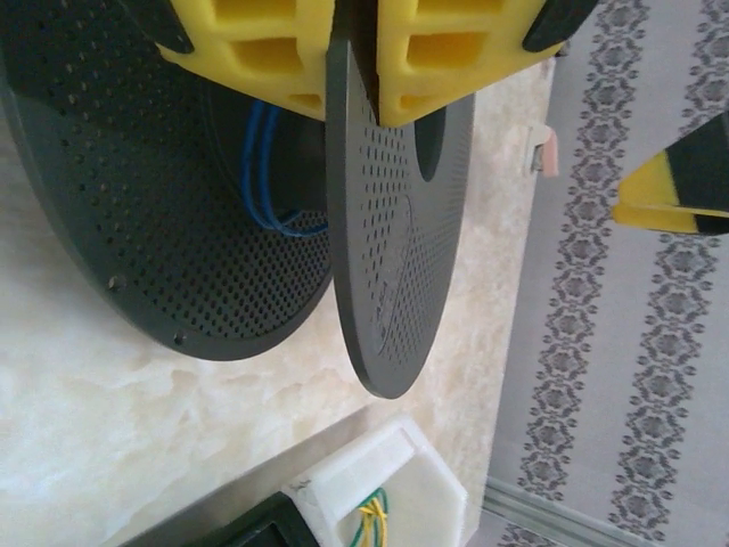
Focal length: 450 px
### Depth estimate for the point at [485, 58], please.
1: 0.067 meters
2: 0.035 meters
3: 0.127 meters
1

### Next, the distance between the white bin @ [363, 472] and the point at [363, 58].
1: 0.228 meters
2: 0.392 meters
1

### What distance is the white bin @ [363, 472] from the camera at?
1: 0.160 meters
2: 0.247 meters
2

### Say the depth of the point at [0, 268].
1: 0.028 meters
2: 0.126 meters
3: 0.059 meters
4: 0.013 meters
2

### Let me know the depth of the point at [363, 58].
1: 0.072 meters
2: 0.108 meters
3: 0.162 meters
1

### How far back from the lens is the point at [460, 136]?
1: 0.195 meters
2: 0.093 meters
1

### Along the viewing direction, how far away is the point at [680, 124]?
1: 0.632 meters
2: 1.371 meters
1

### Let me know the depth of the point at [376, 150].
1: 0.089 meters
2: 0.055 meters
1

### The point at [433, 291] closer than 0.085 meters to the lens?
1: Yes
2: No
2

